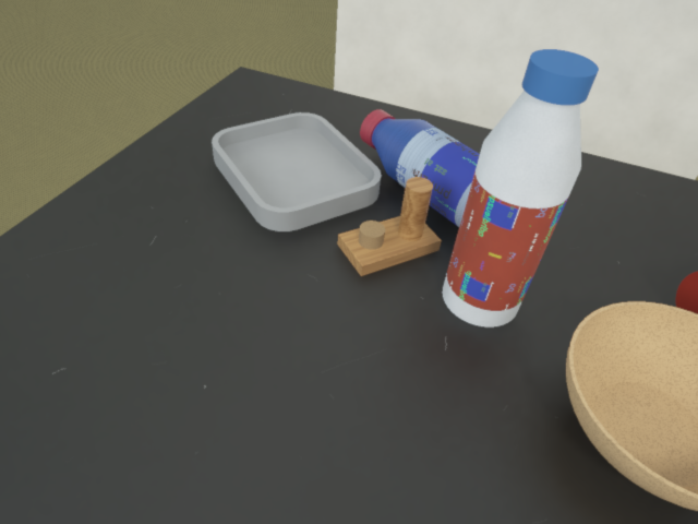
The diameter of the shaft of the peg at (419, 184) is 1.7 centimetres.
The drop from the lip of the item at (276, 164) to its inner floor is 1.3 centimetres.
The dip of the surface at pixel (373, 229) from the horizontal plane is 0 deg.
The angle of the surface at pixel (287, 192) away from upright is 90 deg.
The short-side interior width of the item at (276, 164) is 9.4 centimetres.
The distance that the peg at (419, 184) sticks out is 4.2 centimetres.
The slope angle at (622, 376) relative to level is 42 deg.
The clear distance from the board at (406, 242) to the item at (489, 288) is 2.4 centimetres.
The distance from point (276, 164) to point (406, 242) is 13.7 centimetres.
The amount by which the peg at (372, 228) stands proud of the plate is 1.1 centimetres.
